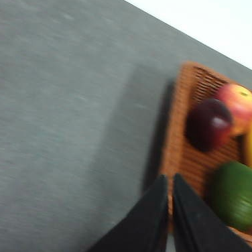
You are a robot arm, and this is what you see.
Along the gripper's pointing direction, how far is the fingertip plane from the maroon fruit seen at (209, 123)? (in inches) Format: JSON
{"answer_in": 9.3}
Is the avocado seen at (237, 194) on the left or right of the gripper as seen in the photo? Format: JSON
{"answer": "right"}
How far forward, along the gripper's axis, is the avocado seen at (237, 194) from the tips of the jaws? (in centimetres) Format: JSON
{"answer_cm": 14.9}
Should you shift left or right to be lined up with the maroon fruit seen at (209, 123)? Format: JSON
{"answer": "right"}
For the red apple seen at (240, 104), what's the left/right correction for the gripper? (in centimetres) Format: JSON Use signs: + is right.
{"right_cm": 9.3}
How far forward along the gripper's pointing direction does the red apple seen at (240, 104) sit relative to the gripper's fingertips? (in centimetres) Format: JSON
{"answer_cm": 28.4}
